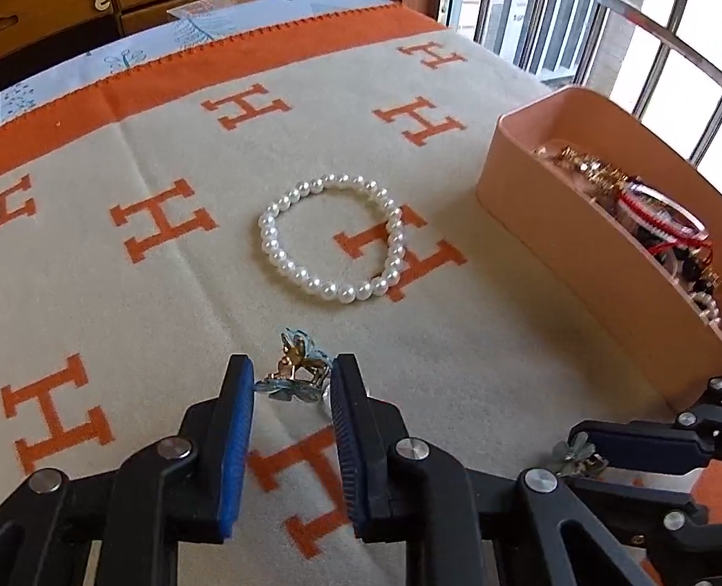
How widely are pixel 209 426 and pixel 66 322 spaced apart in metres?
0.123

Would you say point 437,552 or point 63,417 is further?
point 63,417

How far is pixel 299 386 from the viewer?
0.125 metres

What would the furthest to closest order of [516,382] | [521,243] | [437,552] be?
[521,243]
[516,382]
[437,552]

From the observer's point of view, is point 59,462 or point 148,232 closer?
point 59,462

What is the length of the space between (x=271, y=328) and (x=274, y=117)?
14.9 cm

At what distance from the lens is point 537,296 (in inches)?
7.67

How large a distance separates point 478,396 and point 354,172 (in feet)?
0.441

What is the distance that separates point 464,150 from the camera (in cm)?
24.8

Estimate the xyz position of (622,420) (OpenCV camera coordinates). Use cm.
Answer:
(12.3, 6.0, 16.4)

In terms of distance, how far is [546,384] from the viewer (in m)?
0.171

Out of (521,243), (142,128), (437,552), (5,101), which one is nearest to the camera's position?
(437,552)

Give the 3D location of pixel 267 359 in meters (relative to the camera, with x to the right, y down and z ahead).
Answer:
(-0.036, 0.027, 0.164)

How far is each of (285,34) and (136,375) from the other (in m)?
0.315

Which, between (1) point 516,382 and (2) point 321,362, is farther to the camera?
(1) point 516,382

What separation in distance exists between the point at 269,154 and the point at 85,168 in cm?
11.6

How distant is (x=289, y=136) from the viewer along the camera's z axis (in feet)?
0.783

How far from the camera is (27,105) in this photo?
250 millimetres

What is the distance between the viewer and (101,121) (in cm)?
23.7

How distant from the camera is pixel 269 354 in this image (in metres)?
0.165

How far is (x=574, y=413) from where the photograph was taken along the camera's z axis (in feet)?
0.538

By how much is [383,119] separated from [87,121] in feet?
0.683

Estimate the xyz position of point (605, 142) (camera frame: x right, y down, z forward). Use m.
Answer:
(0.178, -0.100, 0.252)
